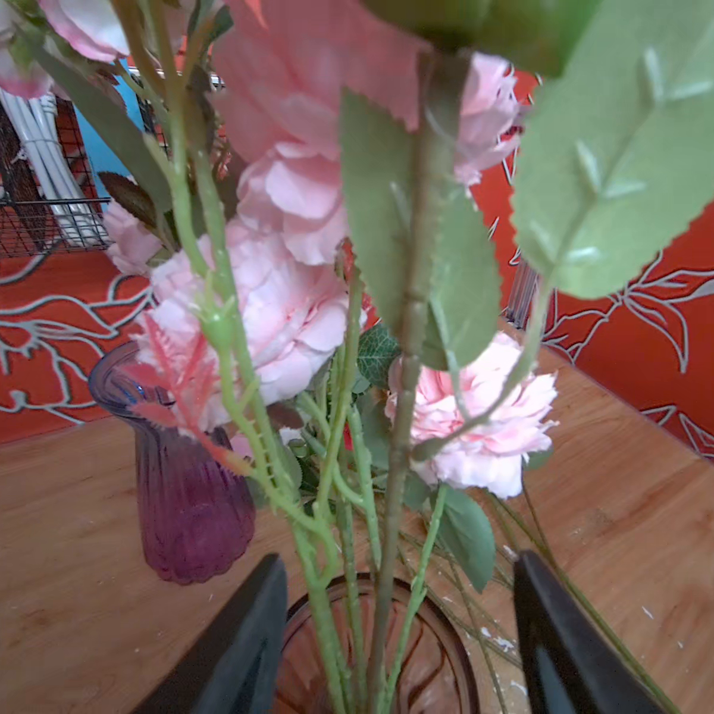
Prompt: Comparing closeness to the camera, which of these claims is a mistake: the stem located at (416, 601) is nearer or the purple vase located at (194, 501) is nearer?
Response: the purple vase is nearer

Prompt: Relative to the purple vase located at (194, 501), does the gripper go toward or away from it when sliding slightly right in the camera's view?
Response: away from

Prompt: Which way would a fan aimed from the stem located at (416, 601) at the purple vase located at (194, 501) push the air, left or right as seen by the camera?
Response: left

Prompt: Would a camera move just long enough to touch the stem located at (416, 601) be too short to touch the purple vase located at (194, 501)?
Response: yes

